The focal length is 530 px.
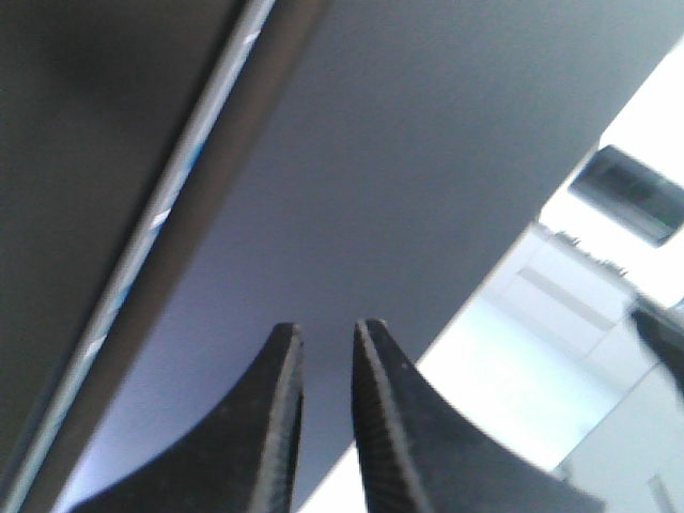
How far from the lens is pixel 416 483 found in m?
0.062

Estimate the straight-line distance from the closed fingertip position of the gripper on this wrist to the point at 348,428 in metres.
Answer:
0.509

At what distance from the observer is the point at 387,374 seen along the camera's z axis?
0.093m

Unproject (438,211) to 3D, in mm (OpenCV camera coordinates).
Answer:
(124, -28, 593)

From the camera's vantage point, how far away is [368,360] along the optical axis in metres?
0.101

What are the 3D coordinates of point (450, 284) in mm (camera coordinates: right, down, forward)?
(162, 65, 704)

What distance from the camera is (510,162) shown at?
0.618 metres

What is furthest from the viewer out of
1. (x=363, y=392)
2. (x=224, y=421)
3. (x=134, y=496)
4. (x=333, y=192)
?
(x=333, y=192)

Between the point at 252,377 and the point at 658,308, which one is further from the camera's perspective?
the point at 658,308

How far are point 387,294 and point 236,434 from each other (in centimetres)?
57.1

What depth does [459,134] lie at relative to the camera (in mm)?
532

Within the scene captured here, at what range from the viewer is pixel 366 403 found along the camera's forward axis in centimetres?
10.1

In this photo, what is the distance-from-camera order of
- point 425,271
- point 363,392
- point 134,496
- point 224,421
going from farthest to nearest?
1. point 425,271
2. point 363,392
3. point 224,421
4. point 134,496

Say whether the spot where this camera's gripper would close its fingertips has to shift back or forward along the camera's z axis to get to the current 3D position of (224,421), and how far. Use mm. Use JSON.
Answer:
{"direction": "back", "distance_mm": 42}

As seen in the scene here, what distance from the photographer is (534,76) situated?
549 mm

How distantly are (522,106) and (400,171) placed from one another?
17.0 cm

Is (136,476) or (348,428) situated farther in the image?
(348,428)

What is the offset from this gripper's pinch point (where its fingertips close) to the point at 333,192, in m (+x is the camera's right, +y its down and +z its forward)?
(0.005, -0.069, 0.358)

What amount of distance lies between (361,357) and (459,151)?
47.6 cm

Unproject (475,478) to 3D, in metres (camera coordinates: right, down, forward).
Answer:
(0.017, 0.029, 0.063)

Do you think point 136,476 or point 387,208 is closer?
point 136,476

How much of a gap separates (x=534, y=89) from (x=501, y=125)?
50 millimetres

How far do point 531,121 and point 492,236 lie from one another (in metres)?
0.160

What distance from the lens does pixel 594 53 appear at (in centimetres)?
57.9

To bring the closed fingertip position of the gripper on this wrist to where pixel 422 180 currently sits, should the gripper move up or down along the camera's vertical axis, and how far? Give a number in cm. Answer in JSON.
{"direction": "up", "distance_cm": 8.7}

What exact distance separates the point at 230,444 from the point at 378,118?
40.3 cm

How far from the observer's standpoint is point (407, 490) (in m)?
0.063
